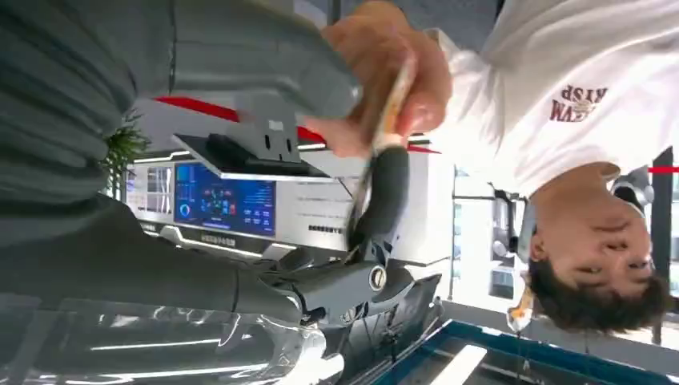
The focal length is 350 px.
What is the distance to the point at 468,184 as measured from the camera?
476.4cm

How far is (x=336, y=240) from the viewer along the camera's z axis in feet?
16.67

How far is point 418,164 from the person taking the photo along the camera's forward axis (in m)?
4.46

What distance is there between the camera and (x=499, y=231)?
1740 millimetres

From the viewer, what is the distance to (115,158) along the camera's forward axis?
2.60 m

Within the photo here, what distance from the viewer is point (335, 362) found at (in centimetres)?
225.8

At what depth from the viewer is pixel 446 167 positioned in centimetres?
468.8

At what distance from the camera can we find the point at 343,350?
2315mm
